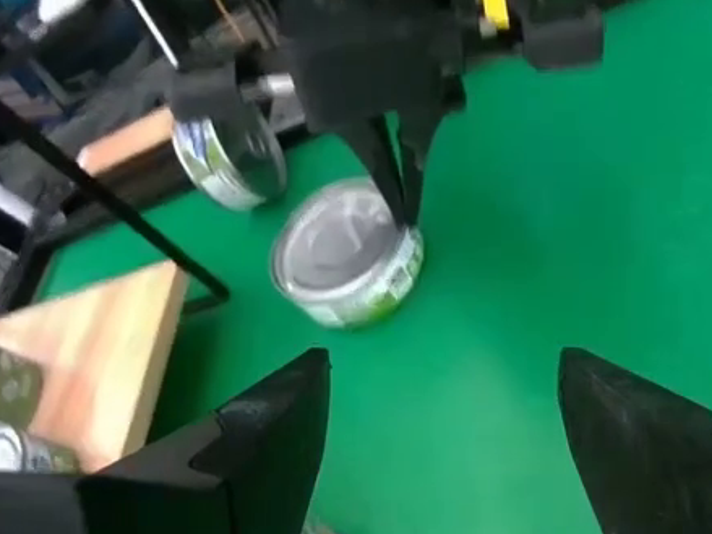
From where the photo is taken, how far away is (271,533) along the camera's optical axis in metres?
0.072

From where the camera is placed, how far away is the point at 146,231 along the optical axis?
32.4 cm

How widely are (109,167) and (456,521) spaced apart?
19.34 inches

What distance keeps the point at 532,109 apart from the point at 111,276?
1.182 ft

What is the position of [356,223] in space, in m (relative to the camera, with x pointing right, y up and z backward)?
(0.001, 0.024, -0.297)

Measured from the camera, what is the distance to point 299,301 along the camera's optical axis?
291 mm

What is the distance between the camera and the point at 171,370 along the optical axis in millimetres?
355

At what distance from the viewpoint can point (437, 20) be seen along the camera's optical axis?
0.162 m

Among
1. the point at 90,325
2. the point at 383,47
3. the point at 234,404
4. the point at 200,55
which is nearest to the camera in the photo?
the point at 234,404

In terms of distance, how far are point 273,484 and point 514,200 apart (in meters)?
0.248

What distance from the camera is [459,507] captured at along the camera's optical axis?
215 mm

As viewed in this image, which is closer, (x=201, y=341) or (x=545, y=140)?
(x=545, y=140)

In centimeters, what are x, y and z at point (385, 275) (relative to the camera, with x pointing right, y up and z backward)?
(1.6, -0.4, -27.2)

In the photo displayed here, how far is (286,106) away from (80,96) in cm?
255.5

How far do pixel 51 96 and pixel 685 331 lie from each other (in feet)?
9.601

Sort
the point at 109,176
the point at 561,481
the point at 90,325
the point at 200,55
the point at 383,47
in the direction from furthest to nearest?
the point at 109,176 → the point at 90,325 → the point at 200,55 → the point at 561,481 → the point at 383,47

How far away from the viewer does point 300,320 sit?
321 millimetres

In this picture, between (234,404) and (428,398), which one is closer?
(234,404)

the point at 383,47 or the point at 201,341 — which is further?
the point at 201,341

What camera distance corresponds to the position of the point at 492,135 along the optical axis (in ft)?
1.065

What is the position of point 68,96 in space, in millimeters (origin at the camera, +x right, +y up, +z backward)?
(-1324, 789, -2557)

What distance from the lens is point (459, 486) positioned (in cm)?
22.0

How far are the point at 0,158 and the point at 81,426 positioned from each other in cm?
367.1
